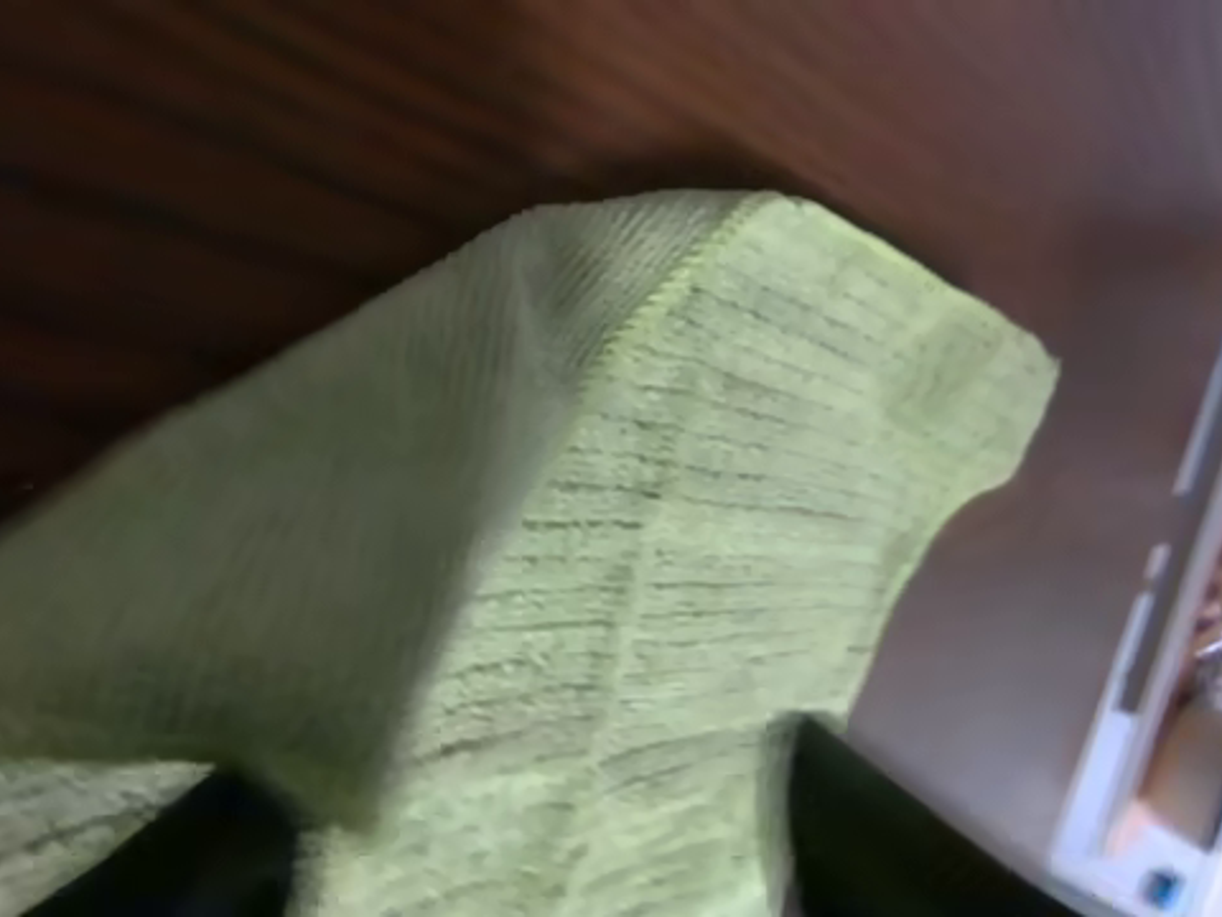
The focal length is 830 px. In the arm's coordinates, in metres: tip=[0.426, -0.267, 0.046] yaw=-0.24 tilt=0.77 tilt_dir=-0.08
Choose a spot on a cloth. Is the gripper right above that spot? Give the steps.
Cloth: at (675, 510)
Spot straight below the gripper: (323, 611)
Offset right in the image ~ 0.094 m
Offset up in the image ~ -0.012 m, after correcting for the viewing angle (in raw pixels, the point is above the landing spot)
Image right, in the arm's axes = (cos(yaw), sin(yaw)) = (cos(-0.24), sin(-0.24)) = (0.971, -0.238)
Image up, in the arm's axes = (-sin(yaw), cos(yaw)) = (0.238, 0.971)
Move = offset right * image right + offset up * image up = 0.094 * (0.971, -0.238) + (-0.012) * (0.238, 0.971) = (0.088, -0.034) m
New position = tip + move = (0.426, -0.267) + (0.088, -0.034) = (0.514, -0.301) m
Length of the move = sqrt(0.088**2 + (-0.034)**2) = 0.094 m
Lined up (within 0.02 m)? 0.094 >= 0.02, so no
